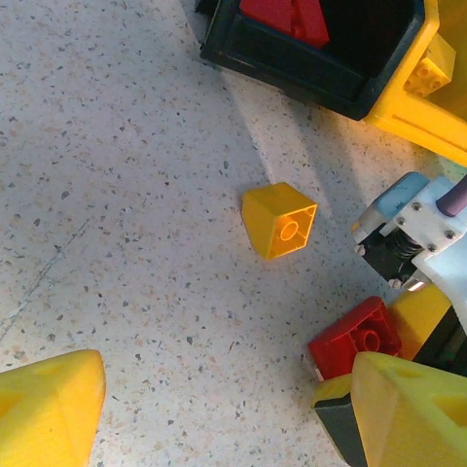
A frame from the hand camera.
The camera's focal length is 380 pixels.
how far ahead along the gripper direction is the red lego near column 365, row 330
110 mm.

Measured only along the gripper's pointing direction, how far away from the fingertips is the yellow rectangular plastic bin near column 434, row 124?
216 mm.

In the eye-in-hand camera, how far vertically is the yellow rectangular plastic bin from the gripper's approach line?
Up 19 mm.

To get my fingers lined up with the yellow rectangular plastic bin, which way and how far do I move sideways?
Right 150 mm.

how much left or right till im lined up with the red lego near column 365, row 330
Right 83 mm.

